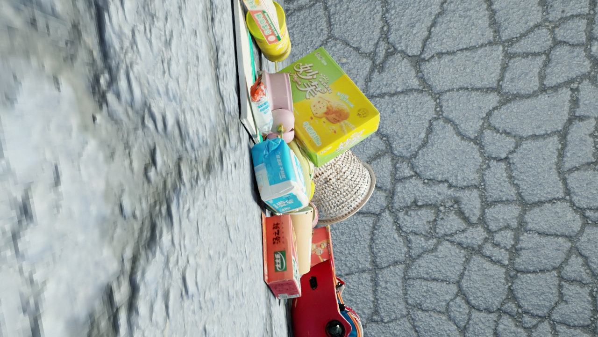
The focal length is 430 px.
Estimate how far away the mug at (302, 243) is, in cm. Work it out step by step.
Edges: (291, 211), (309, 271)
Actual size ≈ 12.0 cm
Size in the image = √((309 - 291)² + (271 - 211)²) = 63 px
Depth = focal length × actual size / size in the image = 430 × 12.0 / 63 = 81.9 cm
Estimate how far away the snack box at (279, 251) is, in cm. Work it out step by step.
Edges: (277, 215), (283, 299)
Actual size ≈ 13.9 cm
Size in the image = √((283 - 277)² + (299 - 215)²) = 84 px
Depth = focal length × actual size / size in the image = 430 × 13.9 / 84 = 71.2 cm
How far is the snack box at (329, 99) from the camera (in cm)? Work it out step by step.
Edges: (296, 61), (351, 147)
Actual size ≈ 21.1 cm
Size in the image = √((351 - 296)² + (147 - 61)²) = 102 px
Depth = focal length × actual size / size in the image = 430 × 21.1 / 102 = 89.0 cm
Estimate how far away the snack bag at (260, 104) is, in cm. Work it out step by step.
Edges: (255, 80), (268, 133)
Actual size ≈ 8.1 cm
Size in the image = √((268 - 255)² + (133 - 80)²) = 55 px
Depth = focal length × actual size / size in the image = 430 × 8.1 / 55 = 63.3 cm
